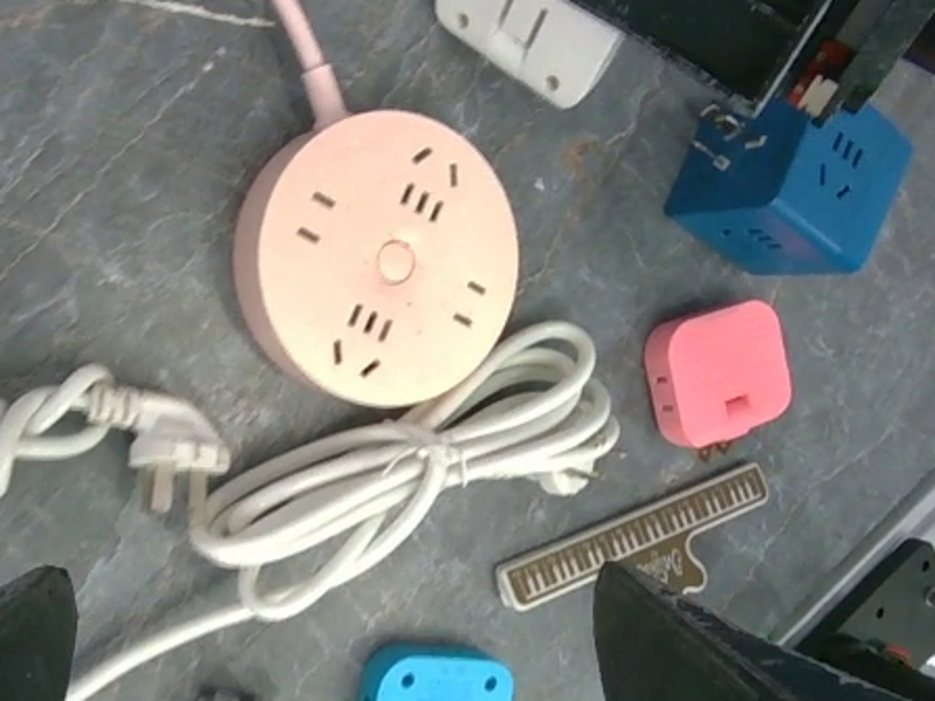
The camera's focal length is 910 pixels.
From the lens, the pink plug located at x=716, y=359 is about 0.393 metres away.
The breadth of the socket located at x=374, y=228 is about 0.103 metres.
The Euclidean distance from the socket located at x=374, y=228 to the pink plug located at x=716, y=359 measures 0.178 metres.
